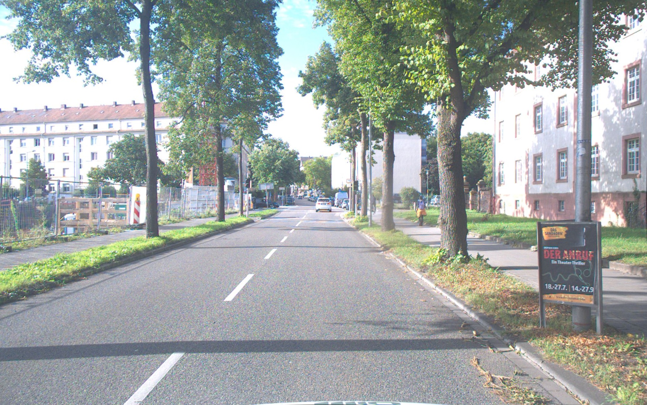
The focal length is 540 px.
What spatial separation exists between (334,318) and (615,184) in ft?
84.2

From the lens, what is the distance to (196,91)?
93.9 ft

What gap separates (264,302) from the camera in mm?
7985

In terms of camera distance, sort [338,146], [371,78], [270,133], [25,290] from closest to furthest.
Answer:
1. [25,290]
2. [371,78]
3. [270,133]
4. [338,146]

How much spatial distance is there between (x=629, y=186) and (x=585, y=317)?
23.8m

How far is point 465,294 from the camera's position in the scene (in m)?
8.40

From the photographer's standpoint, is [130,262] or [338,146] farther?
[338,146]

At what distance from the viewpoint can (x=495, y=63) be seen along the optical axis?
35.6 ft

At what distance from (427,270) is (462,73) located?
13.3 ft

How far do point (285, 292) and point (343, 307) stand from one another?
1444mm

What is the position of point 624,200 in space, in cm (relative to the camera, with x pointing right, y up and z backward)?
(1470, -6, -2702)

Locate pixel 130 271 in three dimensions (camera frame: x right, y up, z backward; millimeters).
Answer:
(-4399, -1518, -12073)

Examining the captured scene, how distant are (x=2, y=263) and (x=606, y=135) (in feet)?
91.7

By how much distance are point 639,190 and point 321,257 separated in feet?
61.2

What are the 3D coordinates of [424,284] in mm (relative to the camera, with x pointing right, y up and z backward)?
(1748, -1482, -9960)

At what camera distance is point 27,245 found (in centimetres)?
1612

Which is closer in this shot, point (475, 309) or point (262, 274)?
point (475, 309)

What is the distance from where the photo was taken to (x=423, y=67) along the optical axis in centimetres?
1254

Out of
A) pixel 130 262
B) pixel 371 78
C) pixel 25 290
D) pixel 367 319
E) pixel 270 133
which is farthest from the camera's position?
pixel 270 133

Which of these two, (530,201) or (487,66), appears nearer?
(487,66)

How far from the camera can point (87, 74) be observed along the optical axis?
18921 millimetres

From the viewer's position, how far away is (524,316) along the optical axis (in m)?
6.71

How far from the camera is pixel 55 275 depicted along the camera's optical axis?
10379 millimetres
